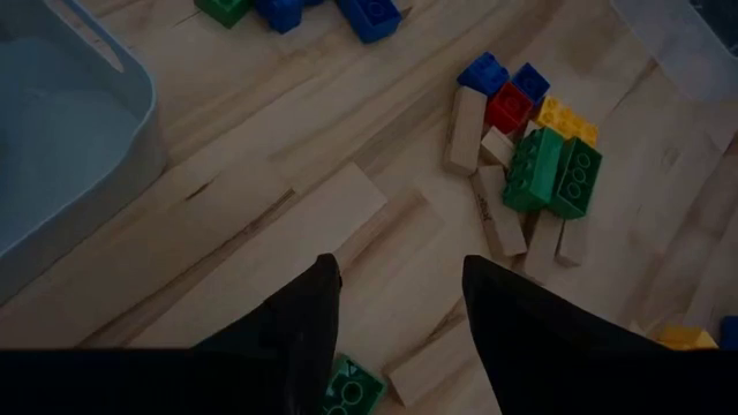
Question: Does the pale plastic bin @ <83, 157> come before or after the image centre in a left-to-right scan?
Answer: before

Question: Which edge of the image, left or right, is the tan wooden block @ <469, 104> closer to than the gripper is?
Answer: right

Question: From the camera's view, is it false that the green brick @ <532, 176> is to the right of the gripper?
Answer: no

